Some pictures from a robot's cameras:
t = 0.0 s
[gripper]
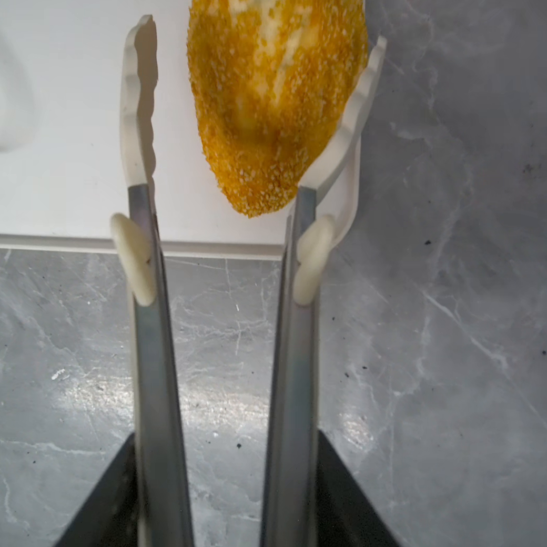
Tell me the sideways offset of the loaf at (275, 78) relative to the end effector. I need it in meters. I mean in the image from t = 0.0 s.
Right 0.027 m.
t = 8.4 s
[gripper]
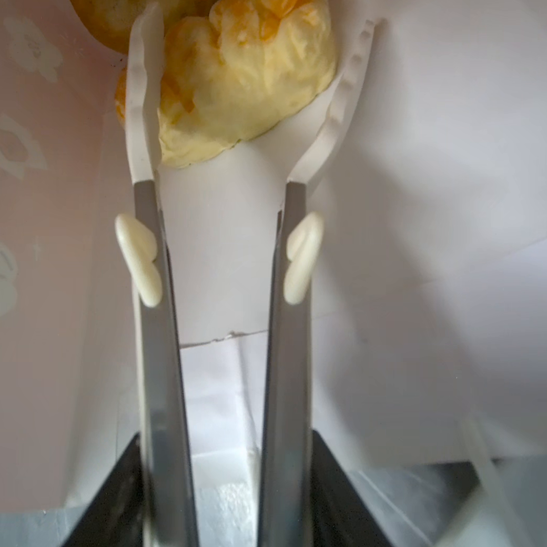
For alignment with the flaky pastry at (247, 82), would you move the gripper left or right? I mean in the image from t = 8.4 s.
Right.
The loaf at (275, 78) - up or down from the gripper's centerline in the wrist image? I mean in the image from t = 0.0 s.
Up.
